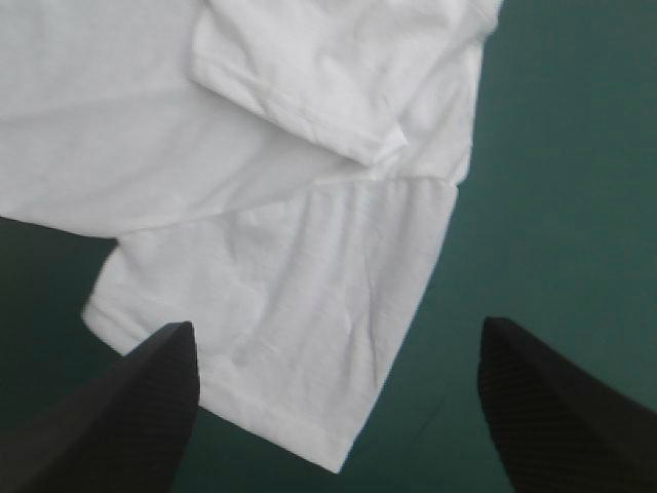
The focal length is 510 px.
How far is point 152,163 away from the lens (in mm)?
316

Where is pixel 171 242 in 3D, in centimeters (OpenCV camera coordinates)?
(-9.5, 1.2, 31.1)

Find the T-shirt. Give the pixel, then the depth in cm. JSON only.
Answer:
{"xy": [278, 123], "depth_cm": 32.0}

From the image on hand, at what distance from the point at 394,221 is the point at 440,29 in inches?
5.01

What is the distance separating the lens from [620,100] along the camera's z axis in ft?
1.069

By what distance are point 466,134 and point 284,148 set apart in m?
0.116

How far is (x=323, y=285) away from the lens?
0.312 meters

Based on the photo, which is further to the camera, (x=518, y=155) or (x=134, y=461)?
(x=518, y=155)

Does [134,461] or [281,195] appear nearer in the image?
[134,461]

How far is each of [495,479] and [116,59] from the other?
0.346 metres

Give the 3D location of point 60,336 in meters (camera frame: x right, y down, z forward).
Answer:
(-0.159, 0.068, 0.305)

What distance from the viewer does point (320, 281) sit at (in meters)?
0.312

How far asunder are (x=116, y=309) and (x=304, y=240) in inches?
4.70

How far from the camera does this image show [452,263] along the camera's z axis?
12.41 inches

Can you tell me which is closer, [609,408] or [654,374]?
[609,408]

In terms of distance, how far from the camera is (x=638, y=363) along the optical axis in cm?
31.3

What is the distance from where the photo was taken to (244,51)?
32.3cm

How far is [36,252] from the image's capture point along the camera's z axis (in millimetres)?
309
